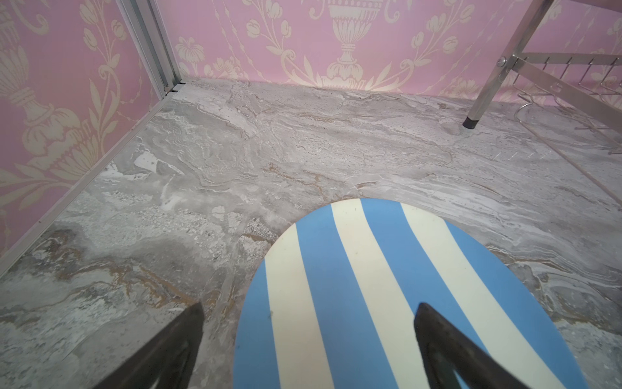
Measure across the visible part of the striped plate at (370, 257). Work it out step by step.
True span ≈ 20.0 cm
Edge pixels: (247, 294), (530, 294)
Span in the image = 530 - 247 = 283 px
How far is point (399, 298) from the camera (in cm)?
15.6
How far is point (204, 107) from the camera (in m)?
0.315
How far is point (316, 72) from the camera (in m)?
0.398
